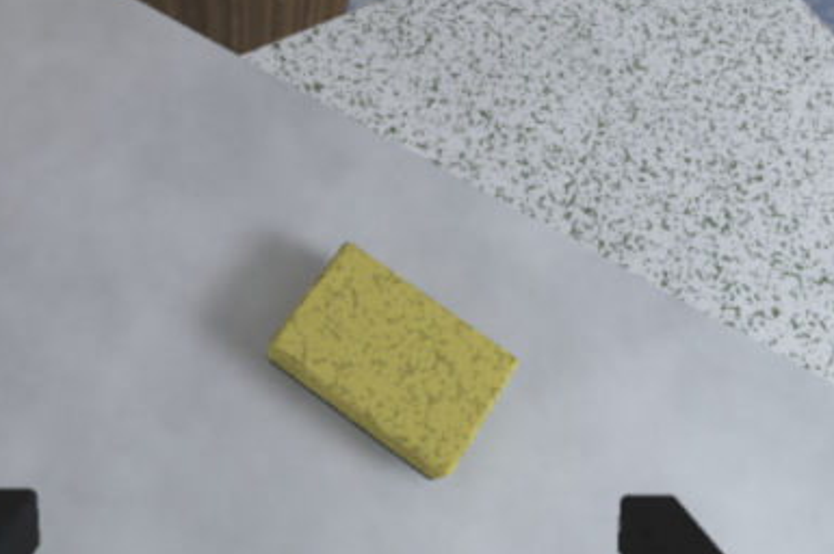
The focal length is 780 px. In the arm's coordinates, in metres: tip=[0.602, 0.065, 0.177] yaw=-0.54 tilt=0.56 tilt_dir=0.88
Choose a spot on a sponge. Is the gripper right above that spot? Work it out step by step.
Sponge: at (393, 362)
Going straight down, the gripper lands at: (282, 528)
Gap right in the picture ~ 0.042 m
Gap up in the picture ~ 0.064 m
Picture right, in the arm's axes = (cos(yaw), sin(yaw)) = (cos(-0.54), sin(-0.54)) = (0.858, -0.514)
Picture up, in the arm's axes = (-sin(yaw), cos(yaw)) = (0.514, 0.858)
Move = gap right * picture right + gap up * picture up = 0.042 * (0.858, -0.514) + 0.064 * (0.514, 0.858) = (0.069, 0.033) m
New position = tip + move = (0.602, 0.065) + (0.069, 0.033) = (0.671, 0.098) m
Length of the move = sqrt(0.069**2 + 0.033**2) = 0.076 m
Lined up (within 0.02 m)? 0.076 >= 0.02, so no
